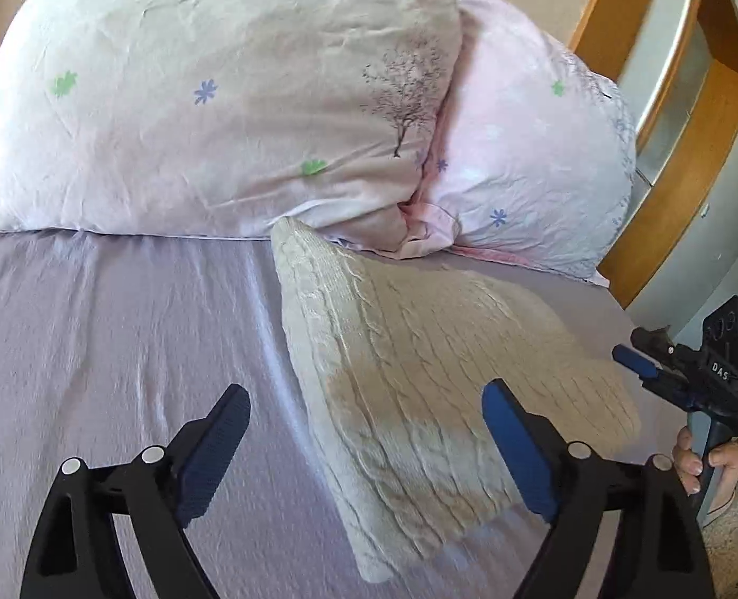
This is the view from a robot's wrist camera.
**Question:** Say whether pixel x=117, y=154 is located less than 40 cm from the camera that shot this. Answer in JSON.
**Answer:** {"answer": true}

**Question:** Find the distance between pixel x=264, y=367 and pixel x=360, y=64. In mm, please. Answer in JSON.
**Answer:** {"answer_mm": 266}

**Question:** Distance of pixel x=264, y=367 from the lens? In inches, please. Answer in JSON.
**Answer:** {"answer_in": 8.1}

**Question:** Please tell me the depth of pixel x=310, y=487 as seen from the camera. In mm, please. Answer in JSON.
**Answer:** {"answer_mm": 160}

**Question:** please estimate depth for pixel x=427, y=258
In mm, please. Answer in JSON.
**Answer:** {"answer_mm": 384}

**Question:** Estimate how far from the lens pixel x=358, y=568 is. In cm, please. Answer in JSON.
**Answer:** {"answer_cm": 13.2}

